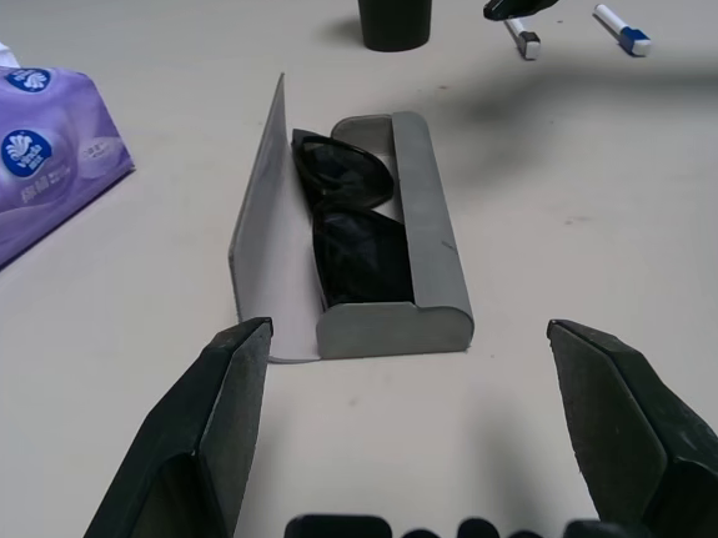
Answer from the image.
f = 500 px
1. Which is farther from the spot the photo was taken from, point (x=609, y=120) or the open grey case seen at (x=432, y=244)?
point (x=609, y=120)
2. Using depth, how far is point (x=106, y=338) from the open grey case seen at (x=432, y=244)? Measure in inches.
~5.6 in
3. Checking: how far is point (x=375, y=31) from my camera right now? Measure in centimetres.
~41.5 cm
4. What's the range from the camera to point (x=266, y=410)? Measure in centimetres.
~17.2 cm
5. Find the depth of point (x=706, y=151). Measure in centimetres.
~26.1 cm
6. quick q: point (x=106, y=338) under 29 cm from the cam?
yes
